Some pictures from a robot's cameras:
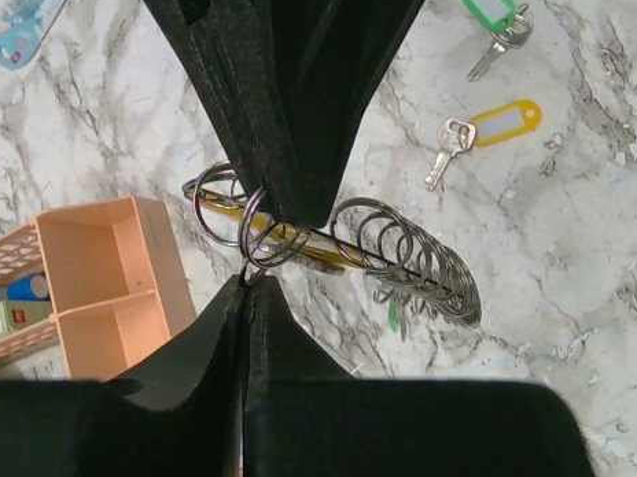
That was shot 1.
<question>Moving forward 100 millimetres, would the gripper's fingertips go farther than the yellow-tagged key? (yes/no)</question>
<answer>No.</answer>
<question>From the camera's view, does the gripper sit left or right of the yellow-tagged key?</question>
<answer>Left.</answer>
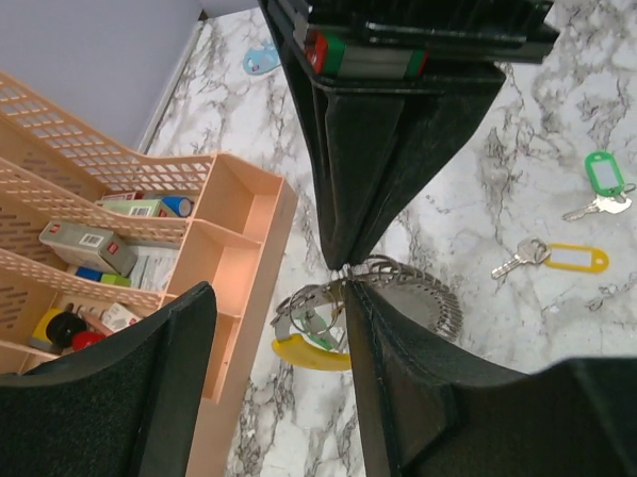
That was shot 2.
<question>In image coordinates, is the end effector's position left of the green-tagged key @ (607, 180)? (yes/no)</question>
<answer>Yes.</answer>
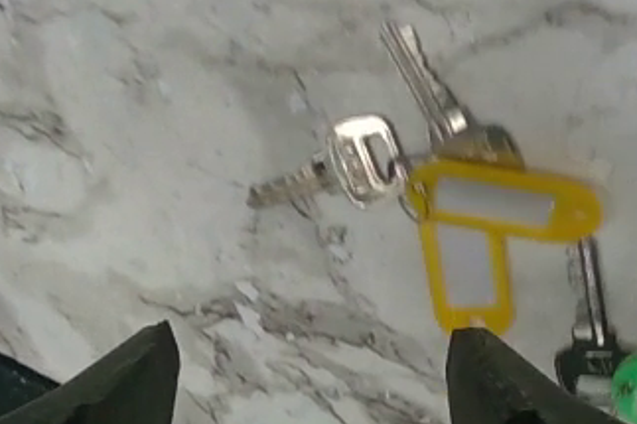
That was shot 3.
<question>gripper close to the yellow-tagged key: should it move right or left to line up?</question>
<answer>Right.</answer>
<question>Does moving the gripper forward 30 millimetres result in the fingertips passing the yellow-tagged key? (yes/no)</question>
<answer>No.</answer>
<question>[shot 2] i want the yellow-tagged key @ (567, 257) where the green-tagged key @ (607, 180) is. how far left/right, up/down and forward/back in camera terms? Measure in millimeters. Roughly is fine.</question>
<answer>44 millimetres right, 68 millimetres up, 12 millimetres forward.</answer>
